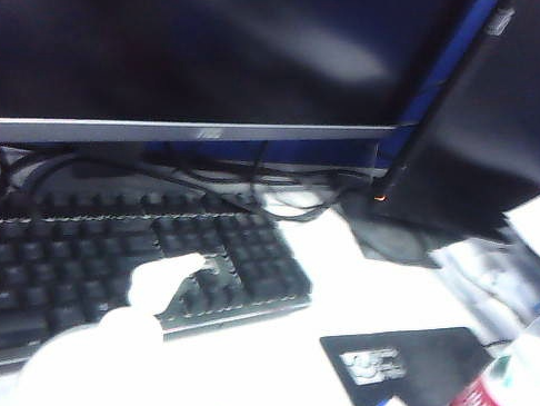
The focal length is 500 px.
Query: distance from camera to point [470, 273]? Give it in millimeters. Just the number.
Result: 666
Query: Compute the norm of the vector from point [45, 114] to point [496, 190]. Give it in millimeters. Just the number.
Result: 577
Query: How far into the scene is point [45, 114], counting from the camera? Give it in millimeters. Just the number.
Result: 312
